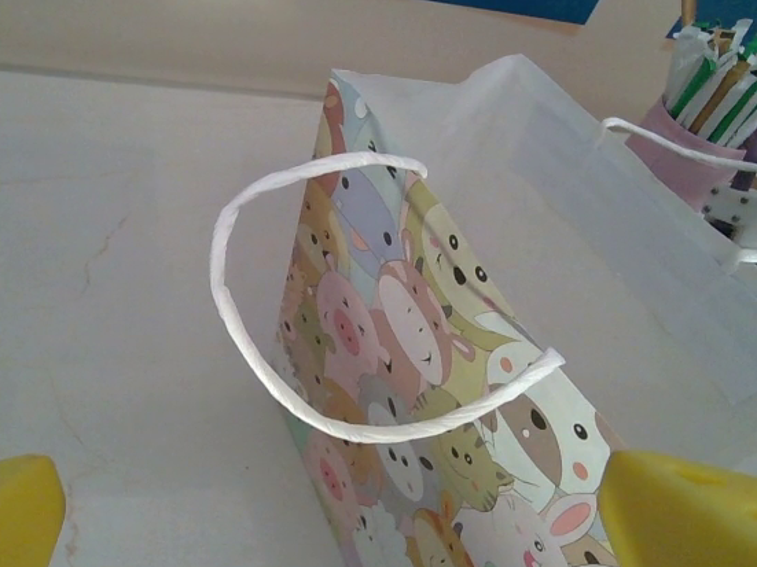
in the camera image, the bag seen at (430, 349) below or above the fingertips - above
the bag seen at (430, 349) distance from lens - 21 centimeters
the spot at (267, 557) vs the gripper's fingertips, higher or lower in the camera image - lower
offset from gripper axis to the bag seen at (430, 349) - right: 4 centimeters, then down: 4 centimeters
